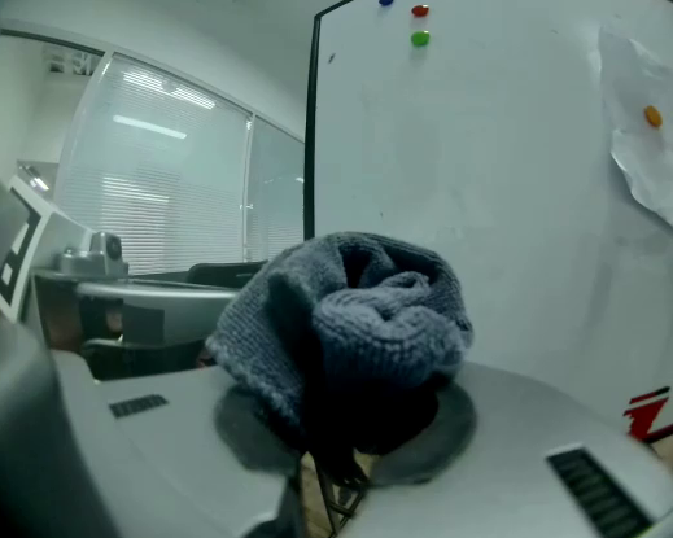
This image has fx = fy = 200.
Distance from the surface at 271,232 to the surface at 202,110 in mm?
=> roughly 1229mm
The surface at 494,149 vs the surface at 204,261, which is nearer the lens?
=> the surface at 494,149
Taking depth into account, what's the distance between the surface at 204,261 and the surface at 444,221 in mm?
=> roughly 1590mm
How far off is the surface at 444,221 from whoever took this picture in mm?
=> roughly 200mm
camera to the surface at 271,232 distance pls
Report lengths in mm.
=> roughly 1856mm
